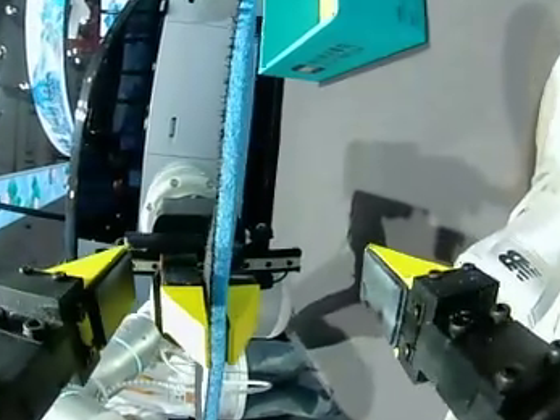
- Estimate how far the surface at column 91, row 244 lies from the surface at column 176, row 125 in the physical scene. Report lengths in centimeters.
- approx. 121.8 centimeters
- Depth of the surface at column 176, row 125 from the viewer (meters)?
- approx. 2.411 meters
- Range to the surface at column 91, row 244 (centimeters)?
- approx. 248.9 centimeters
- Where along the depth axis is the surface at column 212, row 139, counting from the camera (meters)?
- approx. 2.516 meters
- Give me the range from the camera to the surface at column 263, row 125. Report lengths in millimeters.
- approx. 2588 millimeters
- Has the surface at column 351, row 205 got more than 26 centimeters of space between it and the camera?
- yes
